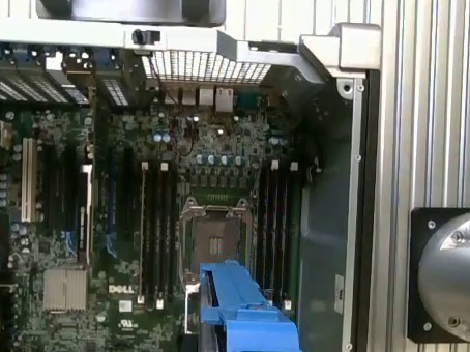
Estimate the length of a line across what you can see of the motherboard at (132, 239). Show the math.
Real size ~ 31.4 cm
Opposite edges: (4, 245), (297, 232)
Size in the image = sqrt((297 - 4)**2 + (245 - 232)**2) = 293 px
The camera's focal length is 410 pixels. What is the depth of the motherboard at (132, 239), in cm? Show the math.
Depth = focal length * real size / size in the image = 410 * 31.4 / 293 = 43.9 cm
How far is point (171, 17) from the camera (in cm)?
44.4
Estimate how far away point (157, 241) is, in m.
0.435
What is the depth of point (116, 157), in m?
0.430
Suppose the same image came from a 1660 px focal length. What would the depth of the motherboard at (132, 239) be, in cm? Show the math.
Depth = focal length * real size / size in the image = 1660 * 31.4 / 293 = 177.9 cm
